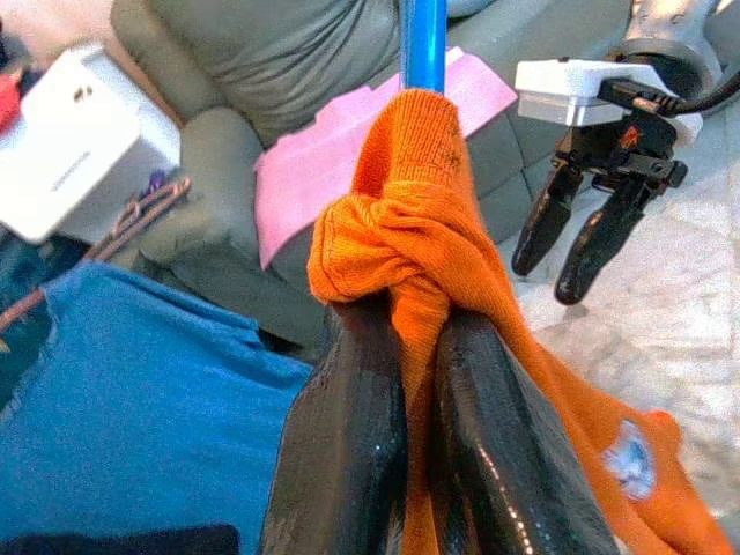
The segment joining the bunched orange cloth at column 386, row 250 and the spot at column 180, row 374 has a length of 68.5 centimeters.
The segment joining the spot at column 170, row 405 and the spot at column 139, row 495 has a length of 12.2 centimeters.
The segment joining the spot at column 308, row 67 and the spot at column 184, row 434 has a length of 91.1 centimeters.
